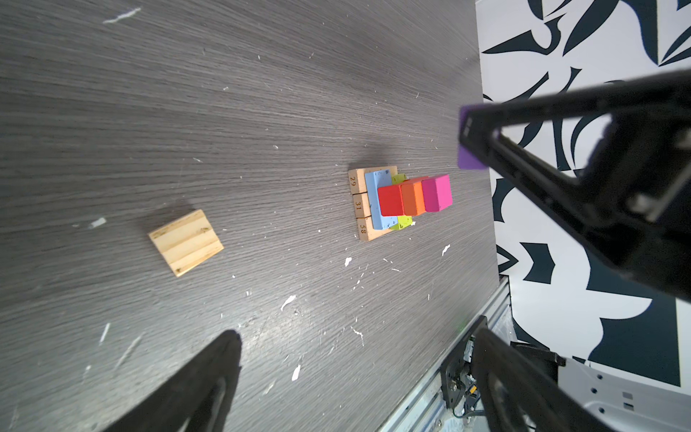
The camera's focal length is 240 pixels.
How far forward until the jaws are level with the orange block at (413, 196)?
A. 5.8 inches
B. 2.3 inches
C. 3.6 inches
A
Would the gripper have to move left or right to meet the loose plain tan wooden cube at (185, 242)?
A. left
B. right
A
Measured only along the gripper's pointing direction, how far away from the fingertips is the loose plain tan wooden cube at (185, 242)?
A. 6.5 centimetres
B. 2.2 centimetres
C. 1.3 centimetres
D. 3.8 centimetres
A
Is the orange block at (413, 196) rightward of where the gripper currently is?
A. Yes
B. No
A
